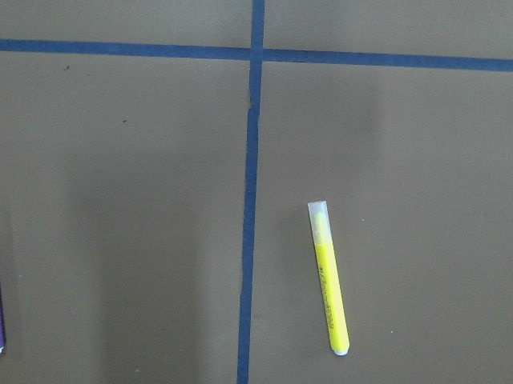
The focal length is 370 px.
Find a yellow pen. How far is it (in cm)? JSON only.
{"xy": [329, 277], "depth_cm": 31.6}
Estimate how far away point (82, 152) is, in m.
0.318
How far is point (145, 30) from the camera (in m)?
0.313
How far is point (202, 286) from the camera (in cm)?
32.5
